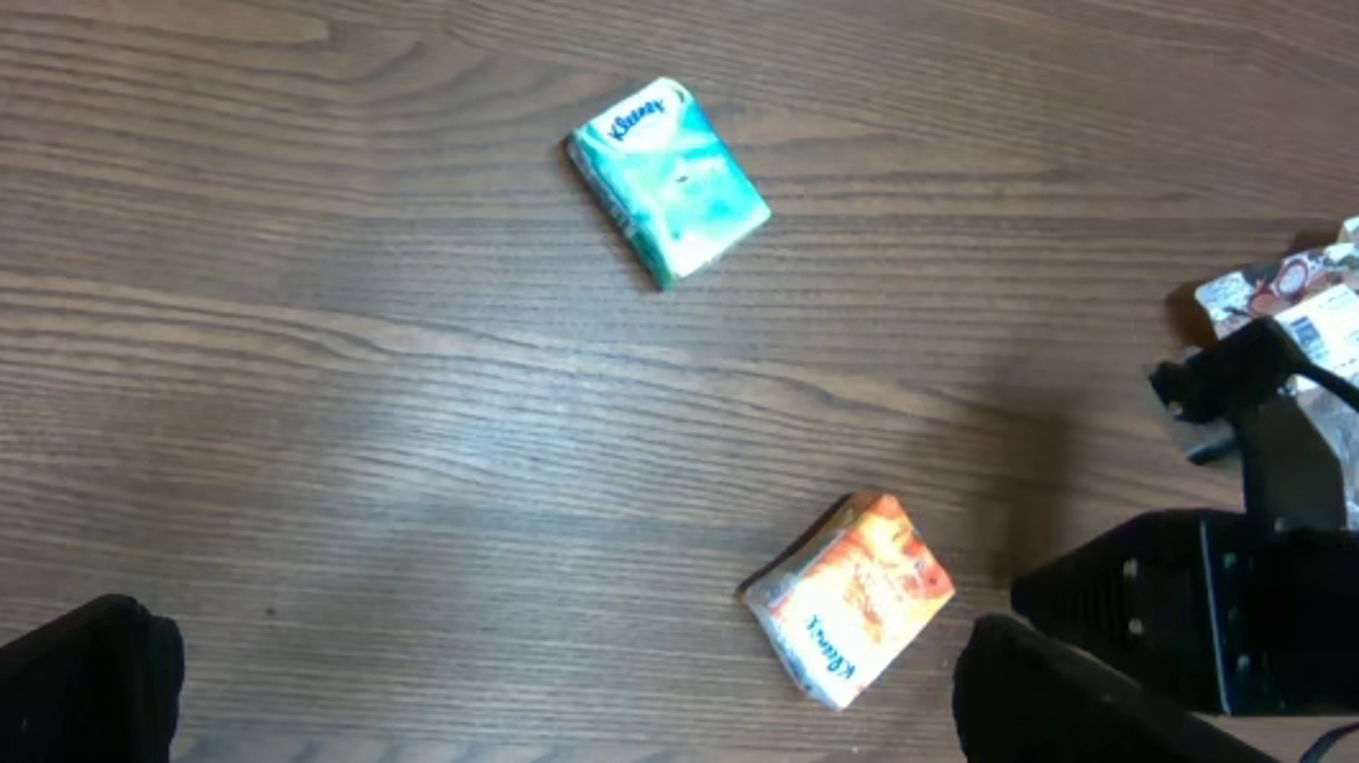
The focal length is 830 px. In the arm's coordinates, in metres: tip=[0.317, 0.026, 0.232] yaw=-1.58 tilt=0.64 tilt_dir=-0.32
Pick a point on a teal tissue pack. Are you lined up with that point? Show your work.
Teal tissue pack: pixel (679, 198)
Spot straight below the gripper: (422, 529)
Gap right in the picture ≈ 0.096 m
Gap up in the picture ≈ 0.133 m
Picture right, in the arm's axes = (cos(yaw), sin(yaw)) = (cos(-1.58), sin(-1.58)) = (-0.009, -1.000)
Picture up, in the arm's axes = (-sin(yaw), cos(yaw)) = (1.000, -0.009)
Move = gap right × picture right + gap up × picture up = 0.096 × (-0.009, -1.000) + 0.133 × (1.000, -0.009) = (0.132, -0.097) m
New position = tip + move = (0.317, 0.026) + (0.132, -0.097) = (0.449, -0.071) m
Distance to move = √(0.132² + (-0.097)²) = 0.164 m
Lined up (within 0.02 m)? 0.164 ≥ 0.02, so no
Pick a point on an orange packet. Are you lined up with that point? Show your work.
Orange packet: pixel (845, 597)
Spot straight below the gripper: (422, 529)
Gap right in the picture ≈ 0.164 m
Gap up in the picture ≈ -0.025 m
Picture right, in the arm's axes = (cos(yaw), sin(yaw)) = (cos(-1.58), sin(-1.58)) = (-0.009, -1.000)
Picture up, in the arm's axes = (-sin(yaw), cos(yaw)) = (1.000, -0.009)
Move = gap right × picture right + gap up × picture up = 0.164 × (-0.009, -1.000) + (-0.025) × (1.000, -0.009) = (-0.026, -0.164) m
New position = tip + move = (0.317, 0.026) + (-0.026, -0.164) = (0.291, -0.138) m
Distance to move = √((-0.026)² + (-0.164)²) = 0.166 m
Lined up (within 0.02 m)? 0.166 ≥ 0.02, so no
